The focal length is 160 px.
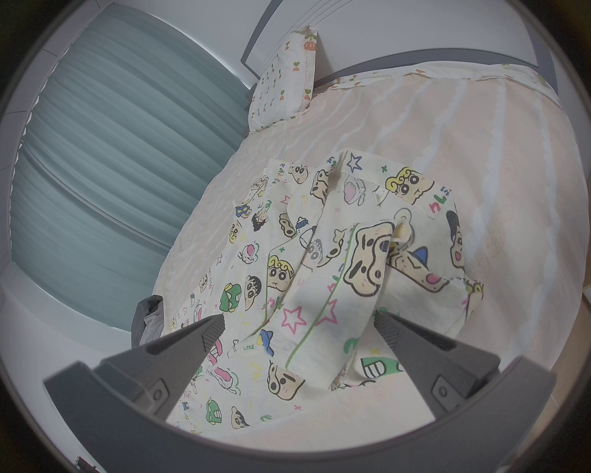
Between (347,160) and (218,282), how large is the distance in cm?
29.8

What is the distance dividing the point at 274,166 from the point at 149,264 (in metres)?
1.83

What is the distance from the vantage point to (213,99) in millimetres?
1014

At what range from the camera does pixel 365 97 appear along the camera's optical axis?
0.27 m

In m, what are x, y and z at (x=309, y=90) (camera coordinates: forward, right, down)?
(0.454, 0.052, -0.533)

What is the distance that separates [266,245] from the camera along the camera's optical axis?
237 mm

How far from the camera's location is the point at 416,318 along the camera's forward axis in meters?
0.08

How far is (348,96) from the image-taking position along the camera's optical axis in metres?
0.33

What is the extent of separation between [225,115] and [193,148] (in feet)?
1.35

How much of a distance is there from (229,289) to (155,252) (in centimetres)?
163.6

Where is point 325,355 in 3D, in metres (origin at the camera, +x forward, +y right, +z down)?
(0.096, 0.021, 0.083)

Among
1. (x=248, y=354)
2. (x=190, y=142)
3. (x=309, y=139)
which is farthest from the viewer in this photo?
(x=190, y=142)

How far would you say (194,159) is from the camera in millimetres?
1179

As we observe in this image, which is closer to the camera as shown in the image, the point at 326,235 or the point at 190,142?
the point at 326,235

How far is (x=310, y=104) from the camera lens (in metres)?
0.48

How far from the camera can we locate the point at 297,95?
46.3 cm

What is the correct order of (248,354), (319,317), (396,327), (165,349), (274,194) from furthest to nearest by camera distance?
(274,194), (248,354), (319,317), (396,327), (165,349)

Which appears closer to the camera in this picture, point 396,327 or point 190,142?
point 396,327

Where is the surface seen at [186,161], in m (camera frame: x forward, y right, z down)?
(1.152, -0.952, -0.658)

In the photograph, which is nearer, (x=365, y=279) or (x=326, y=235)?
(x=365, y=279)

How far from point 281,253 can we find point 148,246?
5.725 ft

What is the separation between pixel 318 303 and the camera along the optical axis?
0.12 metres

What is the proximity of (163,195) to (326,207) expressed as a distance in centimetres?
159.7
